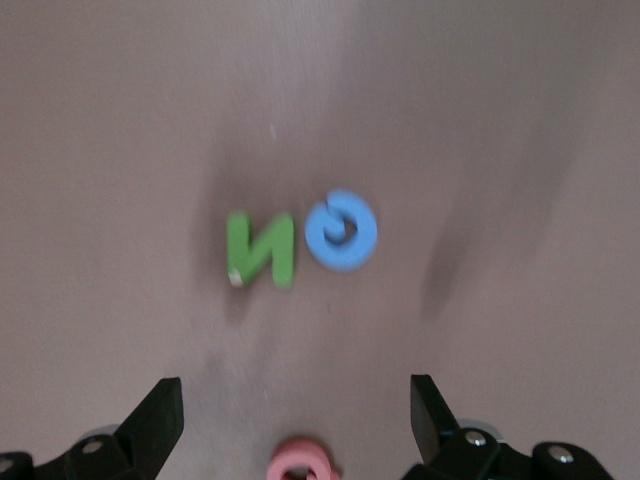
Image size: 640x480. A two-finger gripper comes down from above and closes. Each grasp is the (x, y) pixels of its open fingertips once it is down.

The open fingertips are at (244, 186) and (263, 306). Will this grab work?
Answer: Yes

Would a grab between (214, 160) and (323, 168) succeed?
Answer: No

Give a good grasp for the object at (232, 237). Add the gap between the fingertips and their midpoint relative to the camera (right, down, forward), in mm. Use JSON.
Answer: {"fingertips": [[245, 196], [264, 299]], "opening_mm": 50, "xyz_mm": [-31, 4, 180]}

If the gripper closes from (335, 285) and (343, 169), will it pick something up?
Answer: Yes

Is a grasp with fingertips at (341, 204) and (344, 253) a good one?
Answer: No

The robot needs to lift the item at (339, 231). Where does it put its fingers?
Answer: [[338, 159], [347, 294]]

